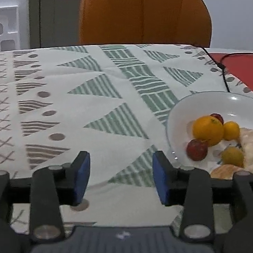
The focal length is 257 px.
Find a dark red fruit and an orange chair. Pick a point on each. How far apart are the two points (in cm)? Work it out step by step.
Dark red fruit: pixel (196, 149), depth ~ 27.6 cm
Orange chair: pixel (144, 6), depth ~ 80.8 cm
Difference across the image ~ 35.7 cm
Depth difference = 80.8 - 27.6 = 53.2 cm
Distance = sqrt(difference across the image**2 + depth difference**2) = sqrt(35.7**2 + 53.2**2) = 64.1 cm
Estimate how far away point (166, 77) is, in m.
0.44
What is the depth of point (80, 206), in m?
0.22
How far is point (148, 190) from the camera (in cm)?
24.4
